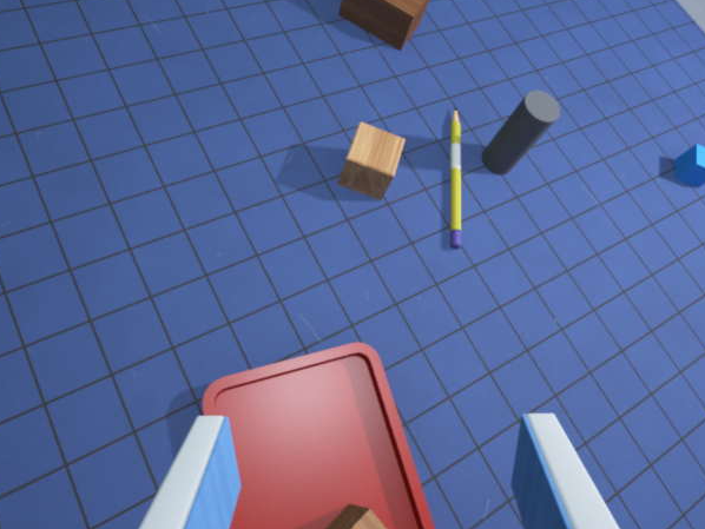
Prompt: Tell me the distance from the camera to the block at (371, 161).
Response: Along the camera's viewing axis, the block at (371, 161) is 30.9 cm out.

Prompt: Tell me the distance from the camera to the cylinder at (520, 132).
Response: Along the camera's viewing axis, the cylinder at (520, 132) is 32.8 cm out.

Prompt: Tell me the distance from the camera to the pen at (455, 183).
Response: Along the camera's viewing axis, the pen at (455, 183) is 34.9 cm out.

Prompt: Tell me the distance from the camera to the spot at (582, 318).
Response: Along the camera's viewing axis, the spot at (582, 318) is 33.6 cm out.

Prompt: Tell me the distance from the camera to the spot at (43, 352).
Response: Along the camera's viewing axis, the spot at (43, 352) is 25.6 cm out.

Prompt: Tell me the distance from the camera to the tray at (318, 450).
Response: Along the camera's viewing axis, the tray at (318, 450) is 26.4 cm out.

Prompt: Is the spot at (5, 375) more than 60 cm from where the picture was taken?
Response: no

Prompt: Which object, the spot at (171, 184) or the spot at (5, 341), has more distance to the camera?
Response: Ranking the spot at (171, 184) and the spot at (5, 341) by depth, the farther comes out as the spot at (171, 184).

